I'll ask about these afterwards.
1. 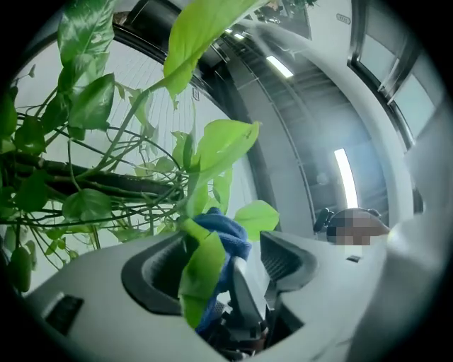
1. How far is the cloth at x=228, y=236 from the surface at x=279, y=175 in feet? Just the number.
6.4
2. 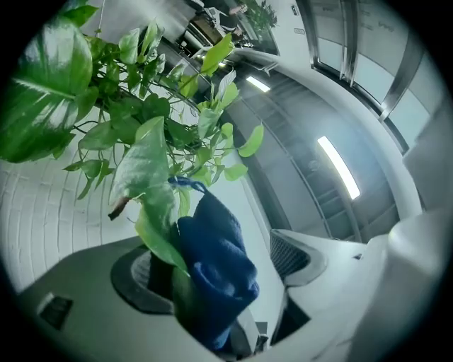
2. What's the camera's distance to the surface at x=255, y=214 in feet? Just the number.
5.4
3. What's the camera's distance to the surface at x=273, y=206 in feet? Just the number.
6.9
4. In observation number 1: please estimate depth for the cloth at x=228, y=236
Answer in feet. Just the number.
0.4
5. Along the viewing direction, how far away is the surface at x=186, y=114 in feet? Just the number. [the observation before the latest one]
3.5
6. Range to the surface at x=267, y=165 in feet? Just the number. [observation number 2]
6.9
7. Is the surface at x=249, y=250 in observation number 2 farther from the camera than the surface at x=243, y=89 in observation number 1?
No.
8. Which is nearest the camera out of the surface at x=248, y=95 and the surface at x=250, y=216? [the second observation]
surface at x=250, y=216
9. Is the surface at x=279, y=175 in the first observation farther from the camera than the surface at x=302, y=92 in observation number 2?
No.
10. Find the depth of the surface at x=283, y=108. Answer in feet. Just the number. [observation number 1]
6.7
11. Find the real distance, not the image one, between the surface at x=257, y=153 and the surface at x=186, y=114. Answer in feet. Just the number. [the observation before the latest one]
5.6
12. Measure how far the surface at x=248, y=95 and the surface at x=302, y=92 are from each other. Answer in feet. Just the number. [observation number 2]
5.7
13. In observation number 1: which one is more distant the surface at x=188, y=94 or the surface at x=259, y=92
surface at x=259, y=92
